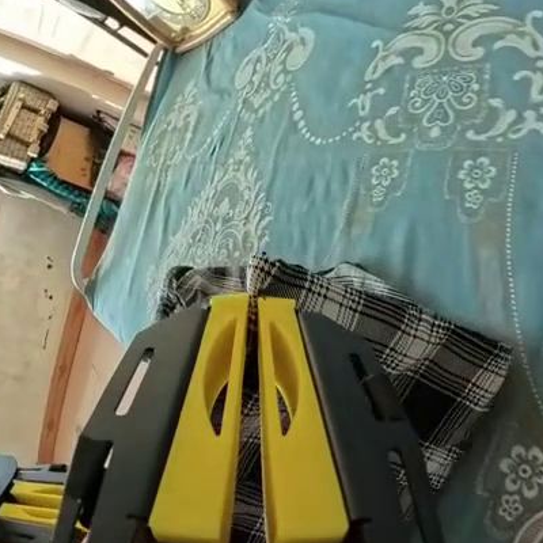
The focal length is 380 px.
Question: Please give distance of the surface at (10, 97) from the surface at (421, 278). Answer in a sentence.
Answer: A string stretched from the surface at (10, 97) to the surface at (421, 278) would measure 2.856 m.

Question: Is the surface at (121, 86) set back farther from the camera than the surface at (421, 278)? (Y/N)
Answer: Y

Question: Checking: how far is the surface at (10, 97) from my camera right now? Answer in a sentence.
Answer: The camera's distance to the surface at (10, 97) comes out to 2.114 m.

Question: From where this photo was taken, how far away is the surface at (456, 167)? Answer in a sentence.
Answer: Looking through the camera, the surface at (456, 167) is about 0.416 m away.

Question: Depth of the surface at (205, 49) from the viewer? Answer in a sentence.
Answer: From where the picture was taken, the surface at (205, 49) is about 1.146 m away.

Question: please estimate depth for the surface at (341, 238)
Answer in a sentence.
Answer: The depth of the surface at (341, 238) is 0.522 m.

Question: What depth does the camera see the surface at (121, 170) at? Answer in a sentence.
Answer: From the lens, the surface at (121, 170) is about 2.595 m away.

